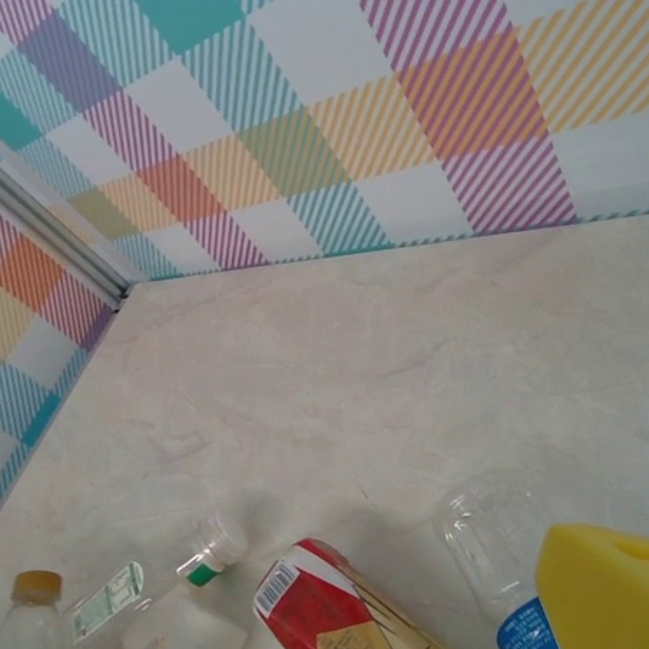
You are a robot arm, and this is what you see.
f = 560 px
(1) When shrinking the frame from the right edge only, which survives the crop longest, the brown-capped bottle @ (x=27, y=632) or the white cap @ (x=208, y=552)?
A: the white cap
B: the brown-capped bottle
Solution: B
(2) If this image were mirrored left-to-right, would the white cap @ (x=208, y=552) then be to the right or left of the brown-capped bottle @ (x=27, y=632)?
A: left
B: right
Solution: A
